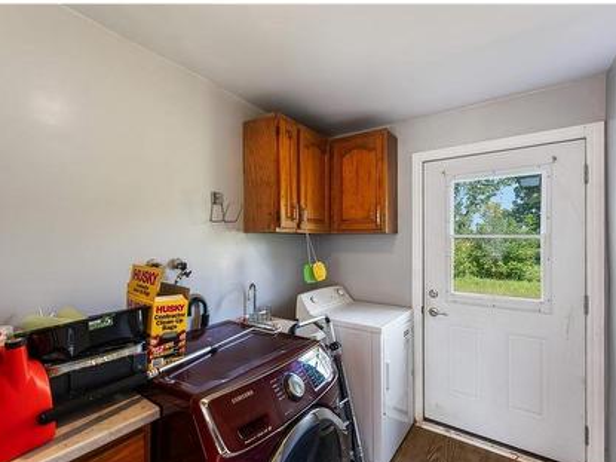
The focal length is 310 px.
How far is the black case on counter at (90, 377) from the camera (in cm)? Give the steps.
Edges: (50, 386), (146, 354)
True size: about 29.0 cm
Apparent size = sqrt((146 - 50)^2 + (386 - 354)^2) = 101 px
Distance = focal length * true size / apparent size = 310 * 29.0 / 101 = 89.0 cm
